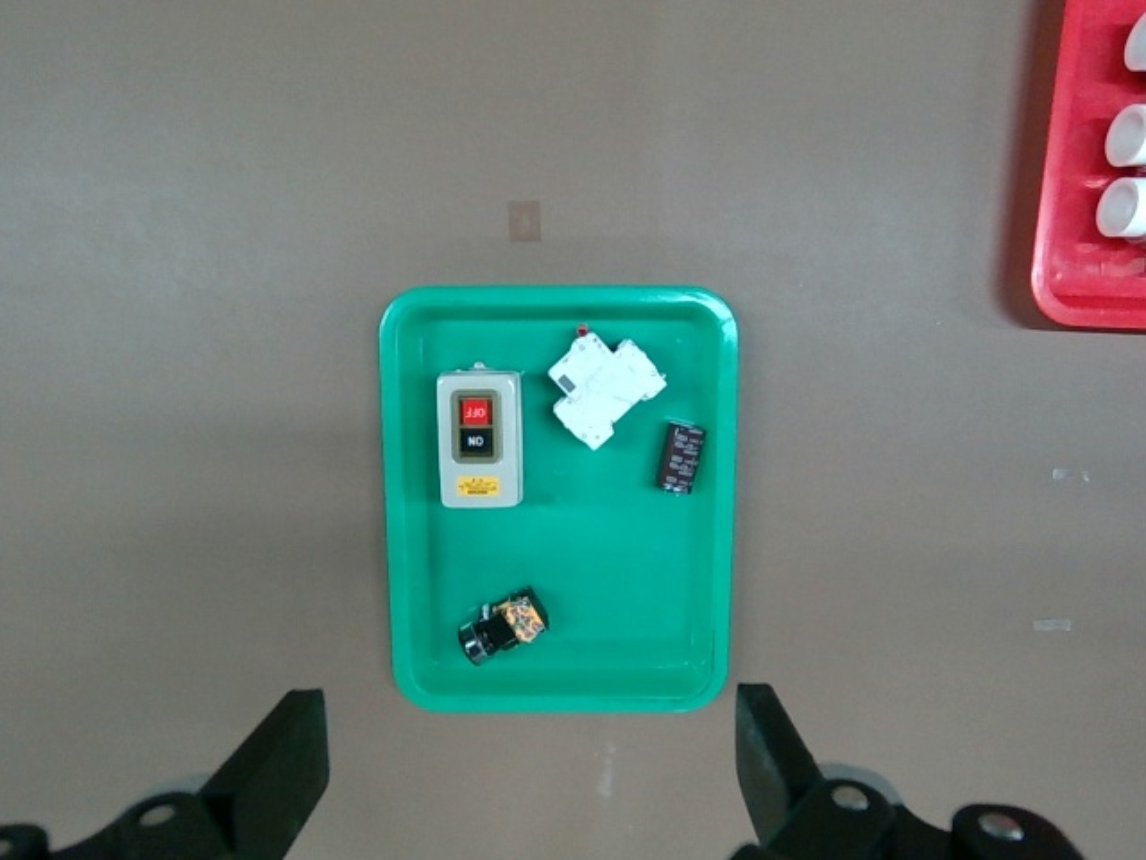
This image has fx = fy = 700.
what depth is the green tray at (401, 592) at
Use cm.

53.3 centimetres

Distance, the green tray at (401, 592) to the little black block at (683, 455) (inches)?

9.4 inches

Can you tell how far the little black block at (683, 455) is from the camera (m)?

0.520 metres

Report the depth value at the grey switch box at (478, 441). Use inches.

19.4 inches

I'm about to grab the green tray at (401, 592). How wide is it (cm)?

26.3 centimetres

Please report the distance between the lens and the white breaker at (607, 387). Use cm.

50.5 centimetres

